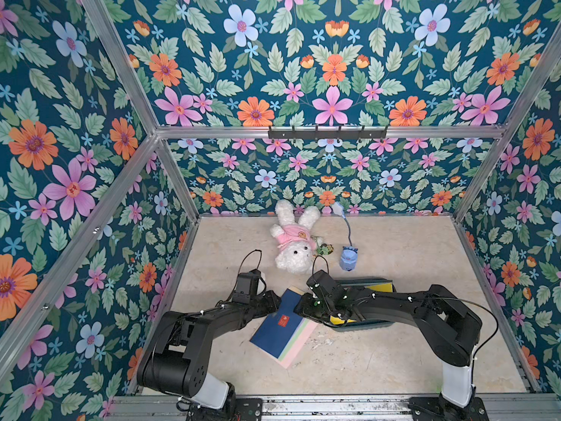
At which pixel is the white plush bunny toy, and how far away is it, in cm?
(296, 245), 99.0 cm
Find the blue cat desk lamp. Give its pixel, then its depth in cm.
(349, 256), 98.6 cm
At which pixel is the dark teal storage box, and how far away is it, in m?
(361, 283), 0.922 m
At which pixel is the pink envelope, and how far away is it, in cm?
(310, 327), 90.5 cm
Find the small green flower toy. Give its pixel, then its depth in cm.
(326, 249), 108.4 cm
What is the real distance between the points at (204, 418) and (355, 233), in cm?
80.2
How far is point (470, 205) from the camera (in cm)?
118.3
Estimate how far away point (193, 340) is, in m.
0.471
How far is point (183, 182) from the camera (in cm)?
112.6
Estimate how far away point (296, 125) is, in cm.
94.5
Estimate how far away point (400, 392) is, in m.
0.792
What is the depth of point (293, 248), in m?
0.990
